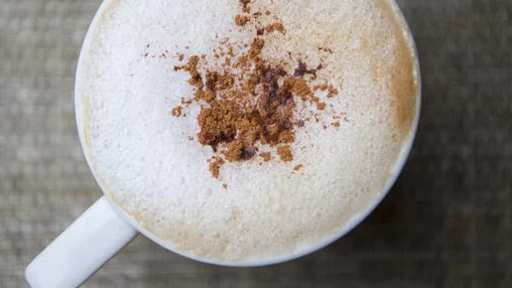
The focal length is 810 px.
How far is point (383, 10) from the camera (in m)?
0.211
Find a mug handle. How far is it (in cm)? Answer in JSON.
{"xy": [78, 252], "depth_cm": 21.3}
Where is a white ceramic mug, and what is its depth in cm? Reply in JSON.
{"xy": [123, 226], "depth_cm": 21.4}
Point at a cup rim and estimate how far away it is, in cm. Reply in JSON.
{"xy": [298, 251], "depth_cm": 20.9}
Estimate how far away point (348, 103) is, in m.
0.207
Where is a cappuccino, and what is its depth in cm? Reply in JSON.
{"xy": [266, 104], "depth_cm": 20.7}
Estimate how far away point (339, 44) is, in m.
0.207
